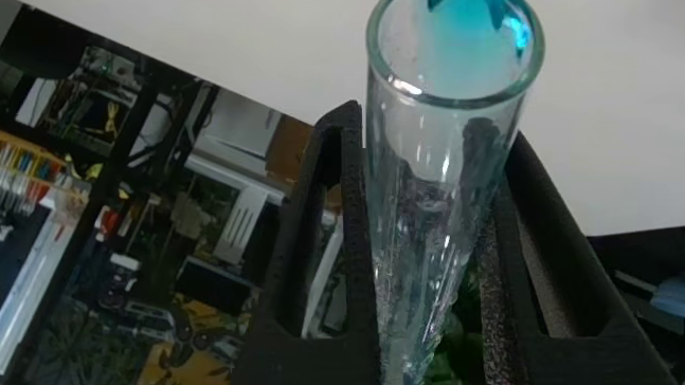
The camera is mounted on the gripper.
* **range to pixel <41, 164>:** 2.22 meters
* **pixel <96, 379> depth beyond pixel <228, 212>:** 0.85 meters
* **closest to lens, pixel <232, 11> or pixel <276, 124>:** Pixel <232, 11>
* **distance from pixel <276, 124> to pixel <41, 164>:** 0.97 meters
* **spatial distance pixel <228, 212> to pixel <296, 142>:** 0.58 meters
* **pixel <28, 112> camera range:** 2.81 meters
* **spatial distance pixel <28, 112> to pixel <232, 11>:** 2.78 meters
